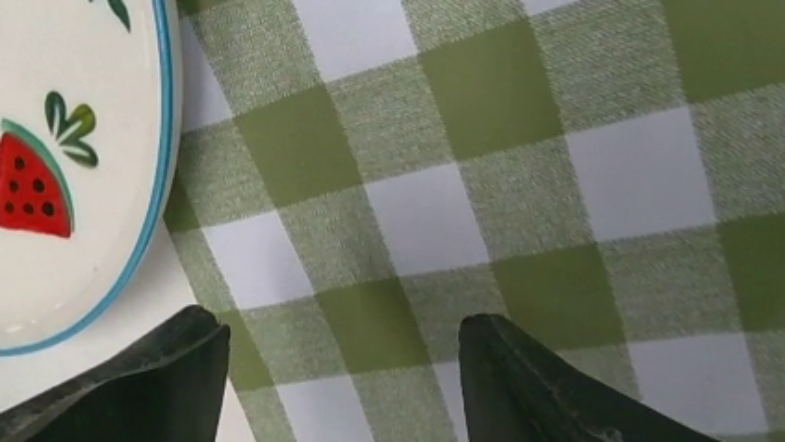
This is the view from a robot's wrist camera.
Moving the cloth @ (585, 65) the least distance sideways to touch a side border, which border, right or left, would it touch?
Right

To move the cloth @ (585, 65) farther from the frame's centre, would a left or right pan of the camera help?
Left

